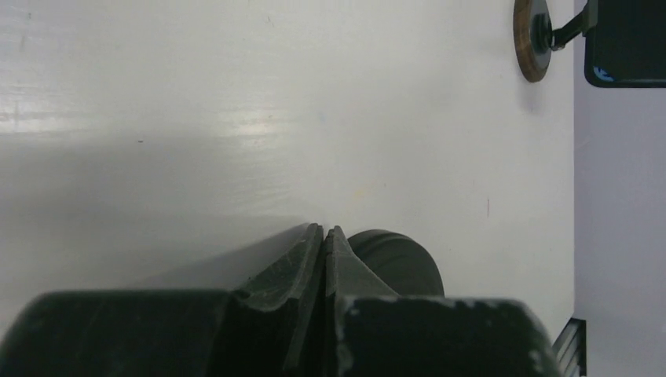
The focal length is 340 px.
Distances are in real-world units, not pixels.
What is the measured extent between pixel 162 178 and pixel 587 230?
2.001 ft

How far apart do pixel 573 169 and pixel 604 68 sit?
0.999ft

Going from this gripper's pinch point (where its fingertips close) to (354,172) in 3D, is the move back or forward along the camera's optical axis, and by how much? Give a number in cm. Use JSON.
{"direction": "forward", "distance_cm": 2.3}

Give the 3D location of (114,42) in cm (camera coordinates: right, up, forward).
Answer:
(-6.6, 4.4, 10.0)

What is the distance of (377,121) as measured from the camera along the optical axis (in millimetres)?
183

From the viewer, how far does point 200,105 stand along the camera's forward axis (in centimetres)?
11.8

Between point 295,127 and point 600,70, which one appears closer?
point 295,127

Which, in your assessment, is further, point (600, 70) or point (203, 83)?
point (600, 70)

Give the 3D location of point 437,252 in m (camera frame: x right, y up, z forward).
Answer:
(0.068, -0.041, 0.231)

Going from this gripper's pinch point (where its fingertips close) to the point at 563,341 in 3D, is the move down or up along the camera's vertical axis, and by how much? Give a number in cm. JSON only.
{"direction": "down", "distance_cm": 20.1}

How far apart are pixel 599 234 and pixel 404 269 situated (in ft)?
1.612

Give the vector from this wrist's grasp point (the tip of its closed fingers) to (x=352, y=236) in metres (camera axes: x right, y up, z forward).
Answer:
(0.012, -0.006, 0.023)

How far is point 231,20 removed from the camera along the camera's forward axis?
0.125 metres

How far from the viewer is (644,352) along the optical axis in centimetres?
49.7

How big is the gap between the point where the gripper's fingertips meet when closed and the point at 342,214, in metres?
0.020

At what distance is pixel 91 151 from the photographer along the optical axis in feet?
0.319

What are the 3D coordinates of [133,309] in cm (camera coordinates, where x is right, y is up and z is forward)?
(-2.0, -1.2, 3.3)

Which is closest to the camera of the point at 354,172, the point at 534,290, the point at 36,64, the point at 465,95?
the point at 36,64

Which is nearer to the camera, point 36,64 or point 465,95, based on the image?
point 36,64

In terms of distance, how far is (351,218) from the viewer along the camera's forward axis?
17.2cm

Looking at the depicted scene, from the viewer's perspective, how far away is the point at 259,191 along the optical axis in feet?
0.444

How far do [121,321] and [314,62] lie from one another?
0.140m

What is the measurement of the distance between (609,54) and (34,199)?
1.191ft

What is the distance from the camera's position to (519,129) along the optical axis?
33.1 centimetres

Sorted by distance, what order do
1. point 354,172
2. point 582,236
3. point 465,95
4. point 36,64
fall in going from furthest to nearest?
point 582,236 > point 465,95 > point 354,172 > point 36,64

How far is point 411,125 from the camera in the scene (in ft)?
0.676

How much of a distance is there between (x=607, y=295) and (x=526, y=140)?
1.156 feet
